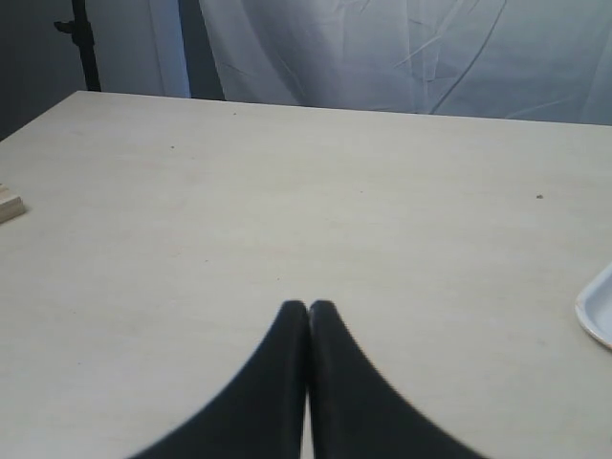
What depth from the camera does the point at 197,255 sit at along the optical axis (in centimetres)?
38.2

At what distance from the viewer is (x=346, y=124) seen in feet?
1.954

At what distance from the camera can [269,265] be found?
1.228ft

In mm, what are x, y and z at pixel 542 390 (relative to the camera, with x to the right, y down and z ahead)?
(143, 110, 287)

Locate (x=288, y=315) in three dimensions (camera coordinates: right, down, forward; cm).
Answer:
(-0.4, 2.4, 10.5)

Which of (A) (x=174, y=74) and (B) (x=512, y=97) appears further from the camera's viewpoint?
(A) (x=174, y=74)

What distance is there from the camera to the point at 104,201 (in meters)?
0.443

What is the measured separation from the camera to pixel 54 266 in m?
0.367

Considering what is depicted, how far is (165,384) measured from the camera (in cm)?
28.4

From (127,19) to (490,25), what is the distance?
66.9 cm

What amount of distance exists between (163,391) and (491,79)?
671 millimetres

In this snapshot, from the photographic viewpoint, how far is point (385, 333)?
0.320 m

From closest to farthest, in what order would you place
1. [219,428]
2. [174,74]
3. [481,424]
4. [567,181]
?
[219,428] < [481,424] < [567,181] < [174,74]

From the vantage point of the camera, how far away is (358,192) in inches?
18.32

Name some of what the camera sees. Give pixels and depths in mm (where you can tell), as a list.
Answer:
- pale wooden block [8,204]
- dark stand [88,48]: 731 mm

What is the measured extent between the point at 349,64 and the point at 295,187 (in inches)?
15.06

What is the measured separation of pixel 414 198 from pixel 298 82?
1.459ft

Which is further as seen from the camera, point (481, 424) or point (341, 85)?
point (341, 85)
